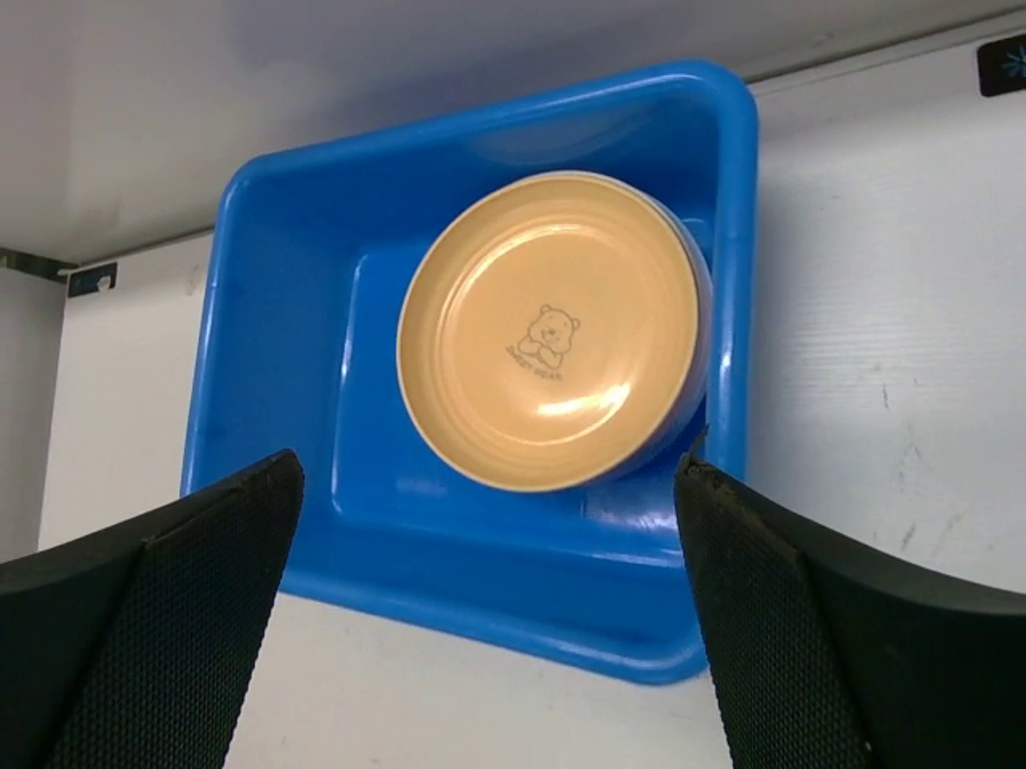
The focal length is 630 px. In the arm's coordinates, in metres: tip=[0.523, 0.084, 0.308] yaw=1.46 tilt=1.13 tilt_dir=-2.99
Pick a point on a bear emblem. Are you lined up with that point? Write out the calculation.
Bear emblem: at (550, 335)
Spot straight below the gripper: (723, 492)
Offset right in the image ≈ -0.090 m
Offset up in the image ≈ 0.098 m
Image right, in the arm's axes = (cos(yaw), sin(yaw)) = (cos(1.46), sin(1.46)) = (0.111, 0.994)
Image up, in the arm's axes = (-sin(yaw), cos(yaw)) = (-0.994, 0.111)
Move = offset right * image right + offset up * image up = -0.090 * (0.111, 0.994) + 0.098 * (-0.994, 0.111) = (-0.107, -0.079) m
Target = tip + move = (0.523, 0.084) + (-0.107, -0.079) = (0.416, 0.005) m
Distance to move = sqrt((-0.107)^2 + (-0.079)^2) = 0.133 m
Lined up (within 0.02 m)? 0.133 >= 0.02, so no
